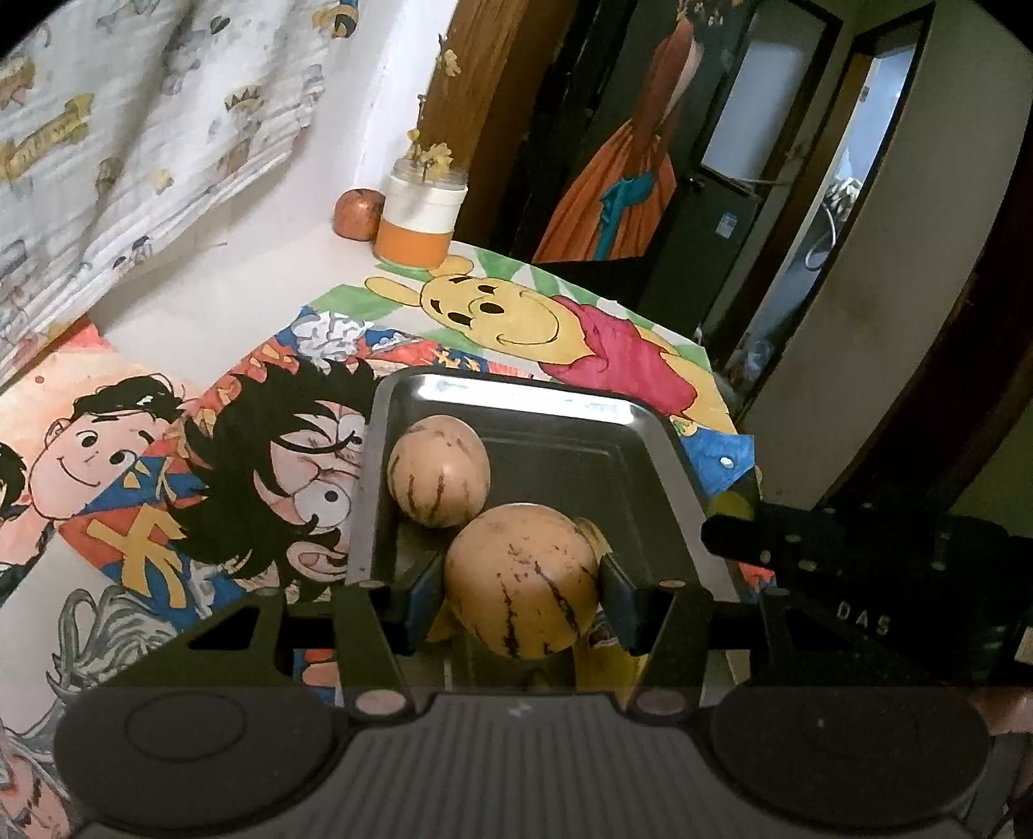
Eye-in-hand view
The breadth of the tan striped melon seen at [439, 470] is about 49mm.
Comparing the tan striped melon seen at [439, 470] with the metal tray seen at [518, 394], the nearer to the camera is the tan striped melon.
